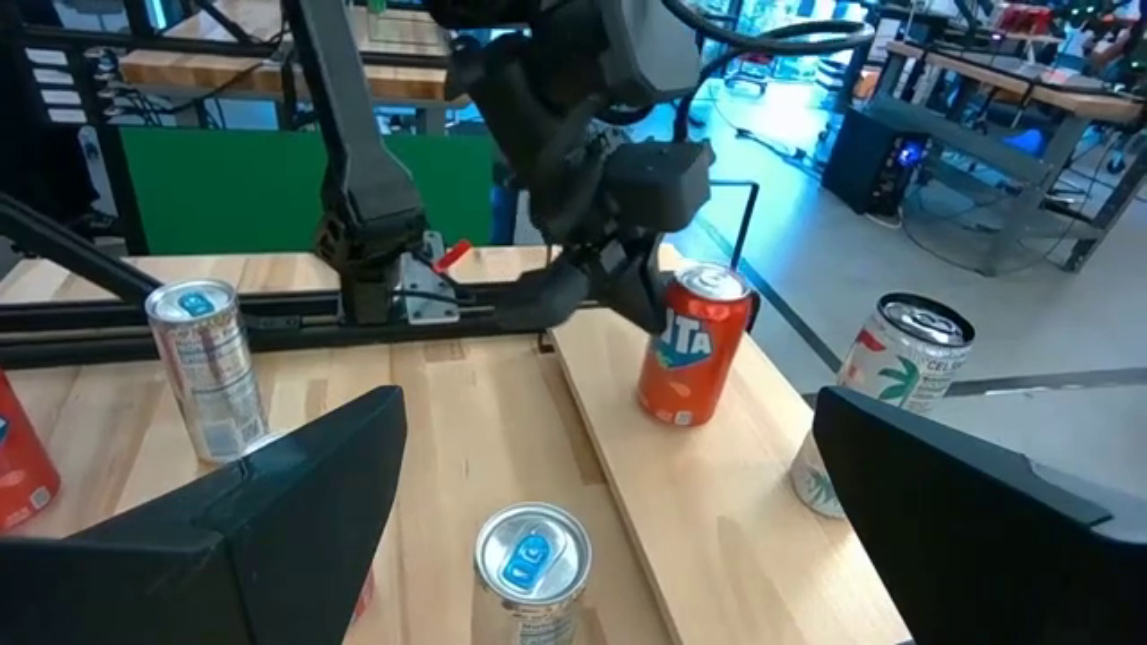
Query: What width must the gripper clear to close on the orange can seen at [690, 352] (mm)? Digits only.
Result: 55
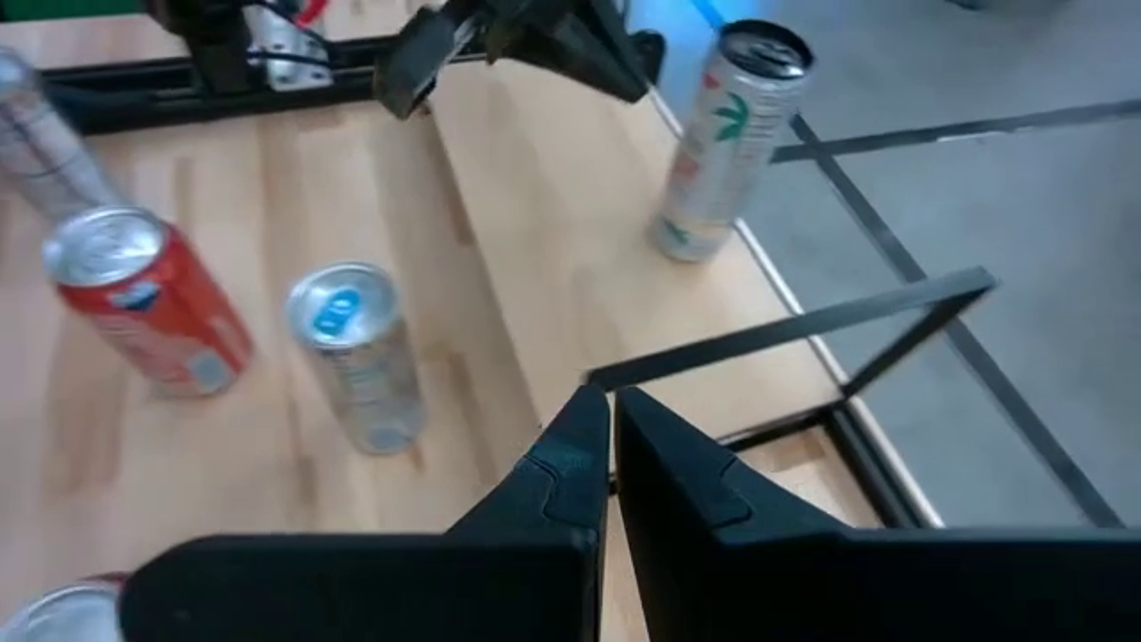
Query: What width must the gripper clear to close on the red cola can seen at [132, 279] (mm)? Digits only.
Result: 63
